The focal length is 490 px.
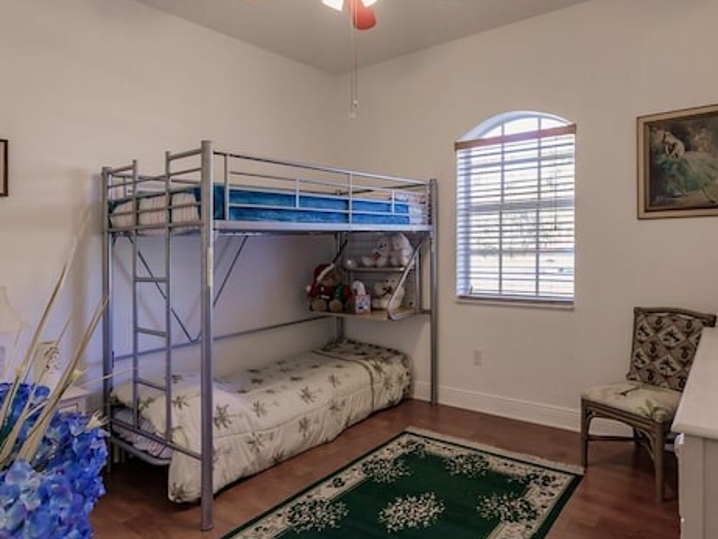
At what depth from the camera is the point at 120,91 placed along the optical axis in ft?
10.00

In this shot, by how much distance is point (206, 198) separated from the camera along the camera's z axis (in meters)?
2.23

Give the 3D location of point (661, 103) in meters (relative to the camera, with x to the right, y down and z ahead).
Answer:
(1.82, -1.00, 2.91)

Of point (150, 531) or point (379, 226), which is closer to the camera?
point (150, 531)

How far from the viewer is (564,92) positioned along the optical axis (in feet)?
10.7

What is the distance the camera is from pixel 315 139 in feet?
14.3

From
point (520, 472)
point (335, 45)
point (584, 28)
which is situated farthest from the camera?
point (335, 45)

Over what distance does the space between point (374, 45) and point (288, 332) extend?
2398mm

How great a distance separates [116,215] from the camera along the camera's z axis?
2890 millimetres

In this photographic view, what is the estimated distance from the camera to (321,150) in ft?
14.6

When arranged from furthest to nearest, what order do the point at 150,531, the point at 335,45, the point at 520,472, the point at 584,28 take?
1. the point at 335,45
2. the point at 584,28
3. the point at 520,472
4. the point at 150,531

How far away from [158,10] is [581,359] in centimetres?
361

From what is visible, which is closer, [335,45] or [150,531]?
[150,531]

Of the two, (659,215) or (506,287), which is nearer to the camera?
(659,215)

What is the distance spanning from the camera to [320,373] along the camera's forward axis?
340 centimetres

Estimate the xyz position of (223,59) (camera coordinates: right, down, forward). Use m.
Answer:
(-0.98, -1.52, 3.62)

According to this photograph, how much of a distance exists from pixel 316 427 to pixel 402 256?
1.51 m

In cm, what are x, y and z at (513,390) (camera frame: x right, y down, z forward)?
(114, 89, 354)

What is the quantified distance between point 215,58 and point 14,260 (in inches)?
75.3

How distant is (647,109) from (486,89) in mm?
1105

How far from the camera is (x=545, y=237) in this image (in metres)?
3.46

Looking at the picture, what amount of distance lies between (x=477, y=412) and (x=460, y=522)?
5.06 feet

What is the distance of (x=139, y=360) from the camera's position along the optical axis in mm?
3095
